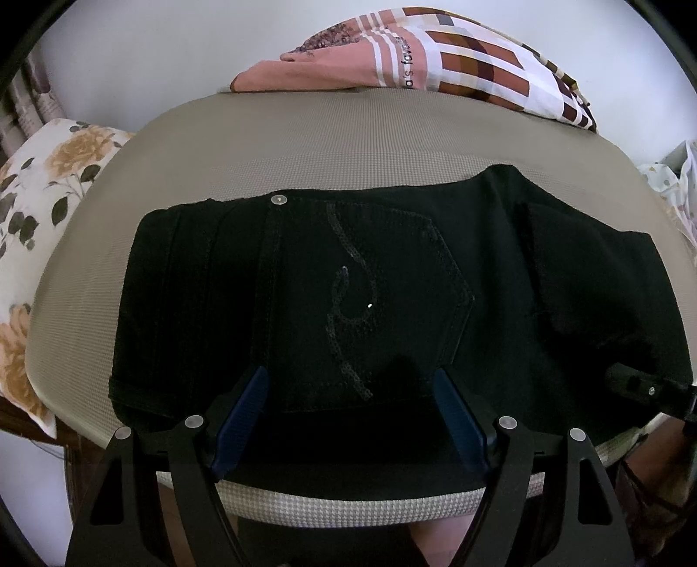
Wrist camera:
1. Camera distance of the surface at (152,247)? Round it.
13 cm
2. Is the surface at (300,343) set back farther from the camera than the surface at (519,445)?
yes
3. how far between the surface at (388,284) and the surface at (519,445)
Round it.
10 cm
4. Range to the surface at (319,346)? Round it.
13 cm
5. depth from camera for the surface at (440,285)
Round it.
15 cm
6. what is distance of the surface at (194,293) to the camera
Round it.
13 cm
